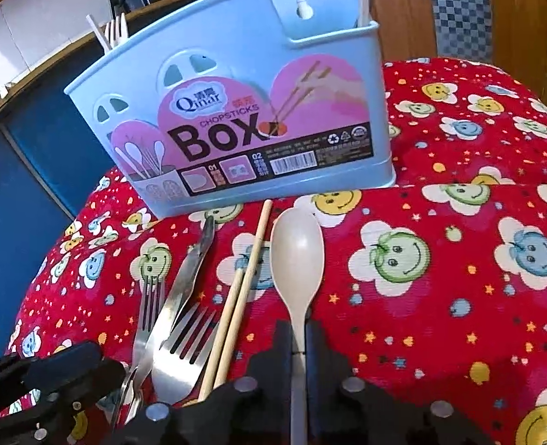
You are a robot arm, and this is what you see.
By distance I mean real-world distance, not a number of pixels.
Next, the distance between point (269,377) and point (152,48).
15.6 centimetres
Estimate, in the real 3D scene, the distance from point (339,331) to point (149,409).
8.5 centimetres
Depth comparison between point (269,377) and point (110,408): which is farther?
Point (110,408)
